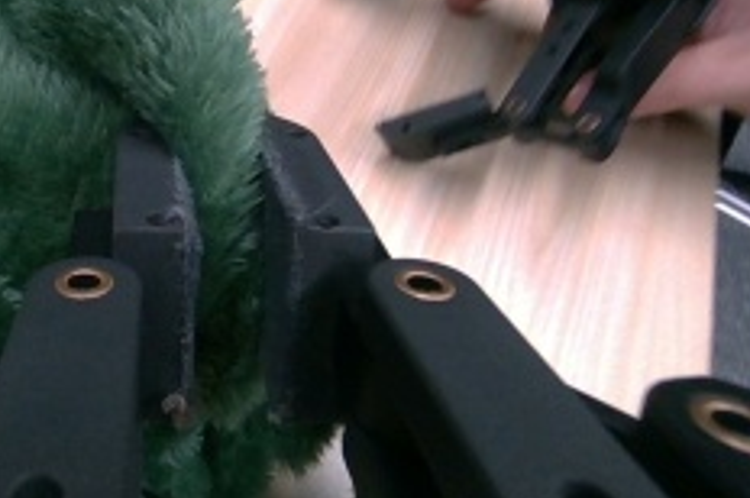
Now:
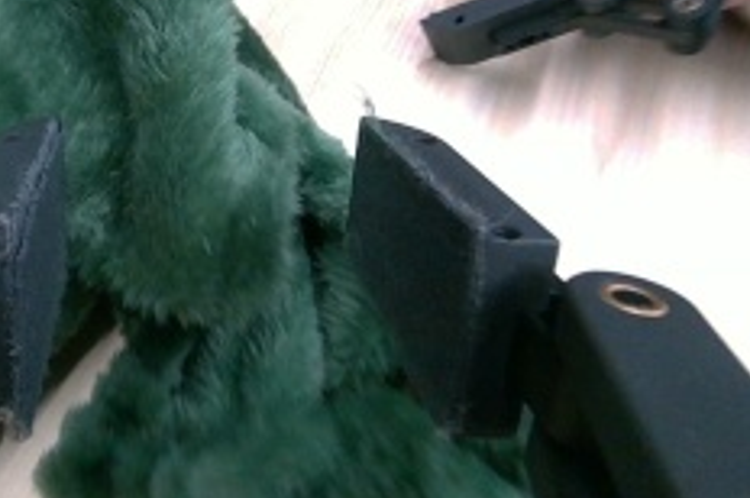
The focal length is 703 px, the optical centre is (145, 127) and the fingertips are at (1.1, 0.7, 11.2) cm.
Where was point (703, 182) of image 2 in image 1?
[631, 266]
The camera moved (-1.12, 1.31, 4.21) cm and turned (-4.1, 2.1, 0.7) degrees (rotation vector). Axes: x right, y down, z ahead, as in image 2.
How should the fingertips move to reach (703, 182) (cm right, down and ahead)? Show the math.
In image 1: (631, 266)
Lens distortion: small
Corrected for the turn = (631, 266) rotated by (4.1, -2.1, -0.7) degrees = (590, 206)
Shift in x = 590 − 703 = -113 px
Pixels from centre = 590 − 145 = 445 px
Depth = (focal length × move right − pixels from centre × move ahead) ÷ shift = (703 × (-1.12) − 445 × 4.21) ÷ (-113) = (-787.36 − 1873.45) ÷ (-113) = -2660.81 ÷ (-113) = 23.5 cm
Right of the camera ≈ 18.9 cm
Down from the camera ≈ 1.9 cm
Offset = (right, down, depth) − fingertips = (18.9, 1.9, 23.5) − (1.1, 0.7, 11.2) = (17.8, 1.2, 12.3) cm
If I closed now, would that point be between the fingertips? no
